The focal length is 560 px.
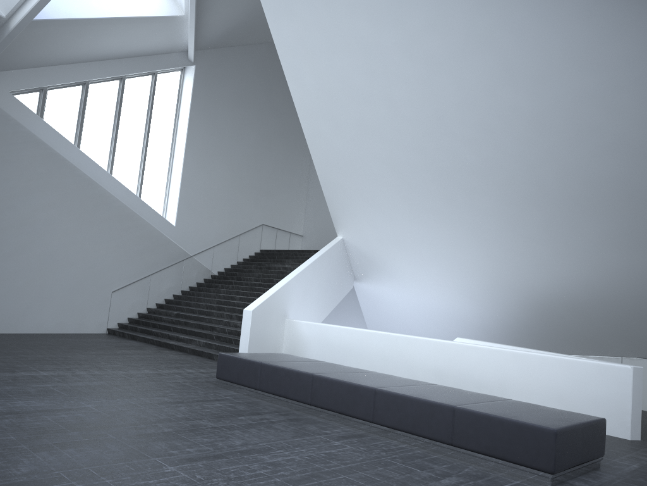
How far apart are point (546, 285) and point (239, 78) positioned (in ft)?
48.9

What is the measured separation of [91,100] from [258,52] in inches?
336

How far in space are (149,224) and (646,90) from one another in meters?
14.9

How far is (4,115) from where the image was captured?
46.5ft

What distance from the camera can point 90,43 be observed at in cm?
1529

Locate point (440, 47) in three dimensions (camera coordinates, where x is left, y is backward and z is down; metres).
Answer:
(-2.07, -9.95, -3.47)

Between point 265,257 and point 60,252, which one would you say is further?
point 265,257

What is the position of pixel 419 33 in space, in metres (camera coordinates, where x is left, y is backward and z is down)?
(-1.73, -10.05, -3.76)

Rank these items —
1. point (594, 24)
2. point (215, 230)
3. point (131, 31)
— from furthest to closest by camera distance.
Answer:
point (215, 230) > point (131, 31) > point (594, 24)

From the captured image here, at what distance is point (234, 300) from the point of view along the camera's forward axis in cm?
1773

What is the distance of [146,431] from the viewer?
20.1 ft

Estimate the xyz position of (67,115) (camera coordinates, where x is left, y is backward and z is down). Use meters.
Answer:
(7.49, -16.41, -3.73)

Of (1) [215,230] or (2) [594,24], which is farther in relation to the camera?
(1) [215,230]

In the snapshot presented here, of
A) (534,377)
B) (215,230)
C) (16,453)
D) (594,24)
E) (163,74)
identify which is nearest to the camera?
(16,453)

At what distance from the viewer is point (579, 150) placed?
9.46 metres

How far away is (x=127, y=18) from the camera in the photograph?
600 inches

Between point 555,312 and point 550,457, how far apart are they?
816 centimetres

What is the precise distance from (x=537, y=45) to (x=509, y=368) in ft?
17.7

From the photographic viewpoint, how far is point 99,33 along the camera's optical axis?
15.1 meters

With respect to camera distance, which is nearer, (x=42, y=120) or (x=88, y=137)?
(x=42, y=120)

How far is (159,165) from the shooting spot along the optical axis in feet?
64.4

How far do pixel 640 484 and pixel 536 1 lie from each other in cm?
648

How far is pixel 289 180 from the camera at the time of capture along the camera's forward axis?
85.0ft
